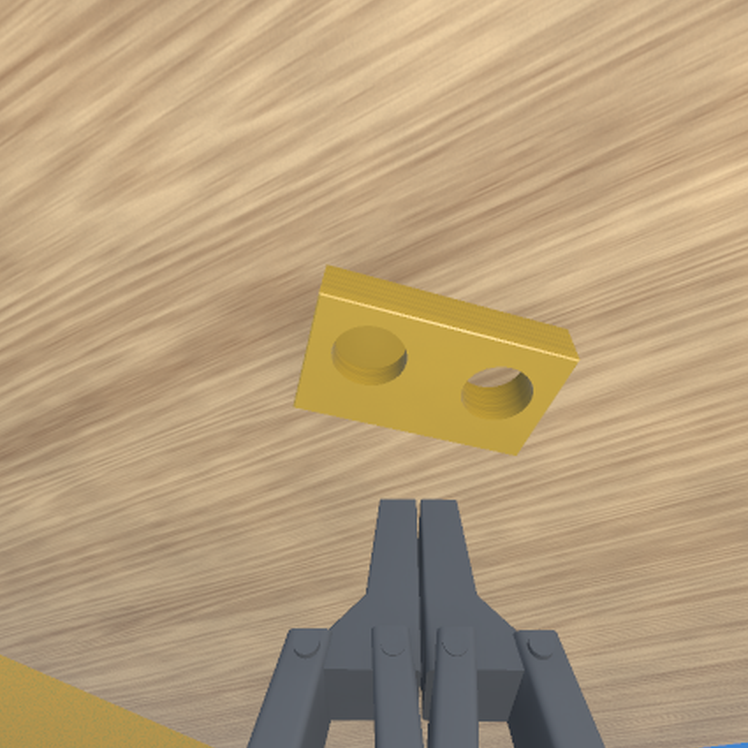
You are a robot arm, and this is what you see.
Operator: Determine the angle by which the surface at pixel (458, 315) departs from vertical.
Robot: Approximately 0 degrees.
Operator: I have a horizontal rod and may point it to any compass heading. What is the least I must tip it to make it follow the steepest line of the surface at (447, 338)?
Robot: Approximately 1 degree.
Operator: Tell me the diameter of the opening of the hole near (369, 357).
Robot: Approximately 25 mm.
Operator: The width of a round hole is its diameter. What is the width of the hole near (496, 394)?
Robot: Approximately 25 mm.
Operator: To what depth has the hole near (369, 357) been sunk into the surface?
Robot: Approximately 9 mm.
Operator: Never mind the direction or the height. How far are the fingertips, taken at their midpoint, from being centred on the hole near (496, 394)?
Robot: Approximately 30 mm.
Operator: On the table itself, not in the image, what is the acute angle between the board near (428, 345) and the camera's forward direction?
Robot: Approximately 79 degrees.
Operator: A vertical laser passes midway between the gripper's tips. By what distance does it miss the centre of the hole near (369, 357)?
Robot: Approximately 16 mm.
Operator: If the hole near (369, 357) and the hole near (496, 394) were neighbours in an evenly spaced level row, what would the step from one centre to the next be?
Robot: Approximately 47 mm.
